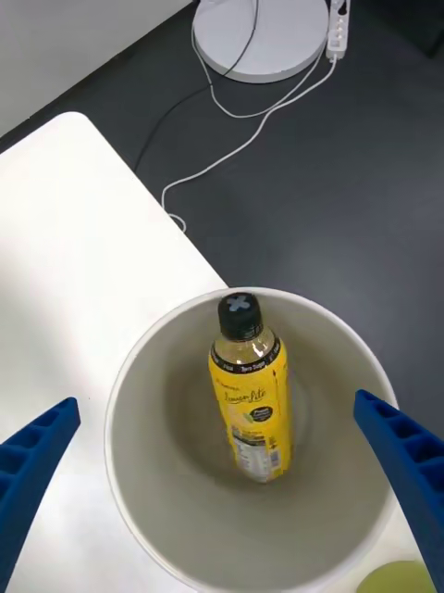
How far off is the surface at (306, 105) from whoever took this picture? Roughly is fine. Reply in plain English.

Estimated at 1.5m.

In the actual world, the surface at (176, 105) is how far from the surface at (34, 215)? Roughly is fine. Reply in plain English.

Around 1.2m.

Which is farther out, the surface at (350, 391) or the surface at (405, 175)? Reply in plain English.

That would be the surface at (405, 175).

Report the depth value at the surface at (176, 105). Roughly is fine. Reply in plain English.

About 1.5m from the camera.

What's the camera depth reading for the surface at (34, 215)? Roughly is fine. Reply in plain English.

The camera is 0.6m from the surface at (34, 215).

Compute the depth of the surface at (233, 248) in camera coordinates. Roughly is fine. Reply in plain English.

The depth is 1.3m.

